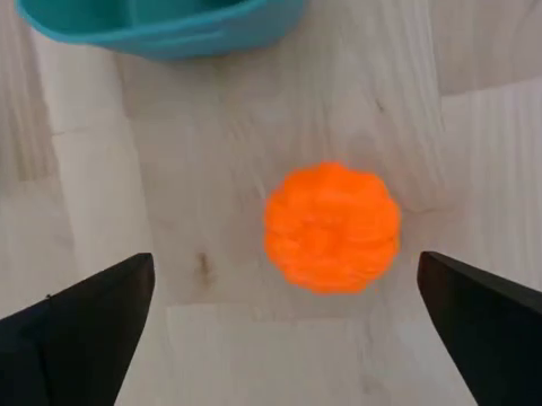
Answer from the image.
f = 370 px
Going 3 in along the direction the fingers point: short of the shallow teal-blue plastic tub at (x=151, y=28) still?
nope
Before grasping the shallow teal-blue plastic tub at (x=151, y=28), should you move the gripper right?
nope
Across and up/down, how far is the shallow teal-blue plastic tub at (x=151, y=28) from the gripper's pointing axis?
left: 1.6 in, up: 2.7 in
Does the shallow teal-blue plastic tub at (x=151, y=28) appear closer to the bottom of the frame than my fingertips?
nope
